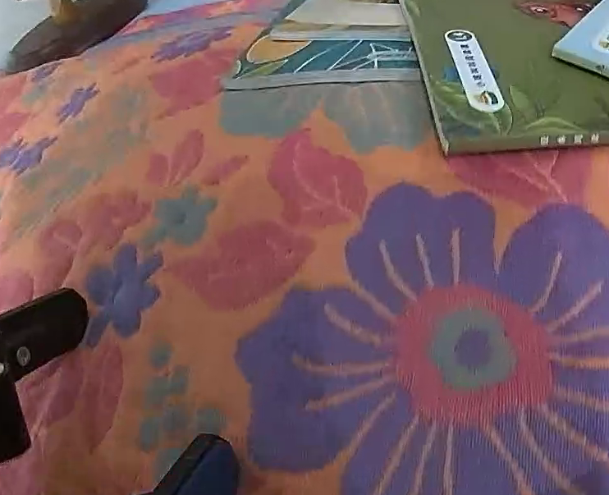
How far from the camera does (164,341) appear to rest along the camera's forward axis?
0.461 ft

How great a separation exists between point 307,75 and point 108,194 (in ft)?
0.309

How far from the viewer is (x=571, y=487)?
85 millimetres

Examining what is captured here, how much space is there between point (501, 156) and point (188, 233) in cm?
10.4

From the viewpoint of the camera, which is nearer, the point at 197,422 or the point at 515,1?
the point at 197,422

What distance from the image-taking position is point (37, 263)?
18.0 centimetres

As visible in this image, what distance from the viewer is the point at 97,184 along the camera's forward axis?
0.657ft

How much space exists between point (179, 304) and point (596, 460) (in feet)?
0.389

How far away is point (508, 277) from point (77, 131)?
21.6cm

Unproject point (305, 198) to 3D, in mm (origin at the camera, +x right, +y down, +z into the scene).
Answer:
(0, -15, 161)

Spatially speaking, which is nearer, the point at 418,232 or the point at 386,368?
the point at 386,368

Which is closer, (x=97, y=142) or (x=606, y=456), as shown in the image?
(x=606, y=456)

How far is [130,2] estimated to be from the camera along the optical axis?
0.374 m

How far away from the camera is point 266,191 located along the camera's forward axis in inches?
6.63

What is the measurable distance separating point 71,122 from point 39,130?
0.028m

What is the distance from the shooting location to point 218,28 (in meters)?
0.280

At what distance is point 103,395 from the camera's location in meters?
0.134

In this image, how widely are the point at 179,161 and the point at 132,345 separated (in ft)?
0.258

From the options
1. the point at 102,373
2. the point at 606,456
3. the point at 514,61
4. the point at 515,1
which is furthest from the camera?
the point at 515,1

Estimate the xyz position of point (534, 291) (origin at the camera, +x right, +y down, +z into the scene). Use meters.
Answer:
(0.058, 0.011, 0.118)

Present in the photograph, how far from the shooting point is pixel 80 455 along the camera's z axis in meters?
0.124

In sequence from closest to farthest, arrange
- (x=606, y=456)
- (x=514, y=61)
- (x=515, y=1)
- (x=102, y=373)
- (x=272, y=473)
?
(x=606, y=456)
(x=272, y=473)
(x=102, y=373)
(x=514, y=61)
(x=515, y=1)

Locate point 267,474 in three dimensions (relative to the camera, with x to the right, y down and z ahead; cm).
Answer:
(-1.0, 5.1, 10.7)
